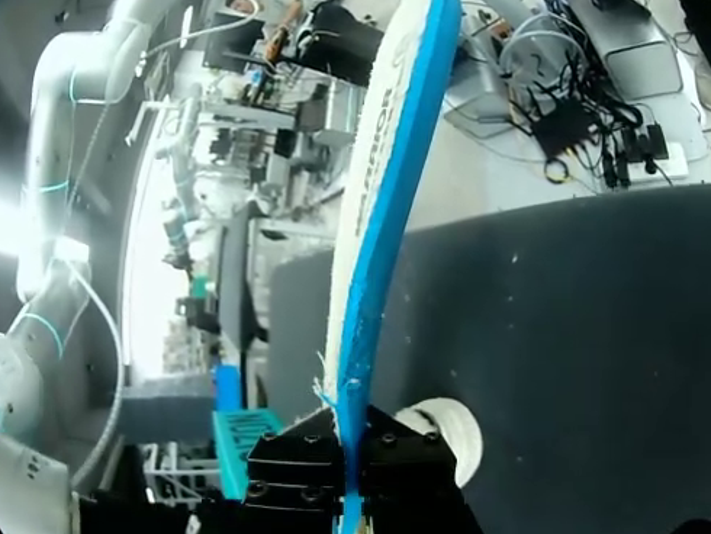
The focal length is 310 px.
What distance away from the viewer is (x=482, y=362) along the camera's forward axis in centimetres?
21.6

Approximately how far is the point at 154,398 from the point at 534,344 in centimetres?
199.3

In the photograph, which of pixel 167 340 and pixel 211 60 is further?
pixel 167 340

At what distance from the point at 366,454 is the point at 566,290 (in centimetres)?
16.6

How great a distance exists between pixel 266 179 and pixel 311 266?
2883 millimetres

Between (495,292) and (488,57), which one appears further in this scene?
(488,57)

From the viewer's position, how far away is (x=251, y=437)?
0.540 m

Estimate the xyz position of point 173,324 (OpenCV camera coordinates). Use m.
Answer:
(-3.084, 0.899, 4.469)

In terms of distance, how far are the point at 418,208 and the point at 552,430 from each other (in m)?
1.299

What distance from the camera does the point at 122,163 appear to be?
3.810m

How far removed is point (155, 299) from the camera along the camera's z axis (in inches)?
170.54

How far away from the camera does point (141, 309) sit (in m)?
4.189

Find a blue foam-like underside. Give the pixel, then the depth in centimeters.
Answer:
[385, 189], 6.2 centimeters

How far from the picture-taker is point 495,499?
0.171 meters

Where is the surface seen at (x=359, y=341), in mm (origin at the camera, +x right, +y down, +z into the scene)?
(1, 19, 75)

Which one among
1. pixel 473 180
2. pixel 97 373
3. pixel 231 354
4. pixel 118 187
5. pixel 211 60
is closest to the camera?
pixel 473 180

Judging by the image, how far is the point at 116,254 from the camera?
408.9cm

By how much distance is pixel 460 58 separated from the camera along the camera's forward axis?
0.803 meters
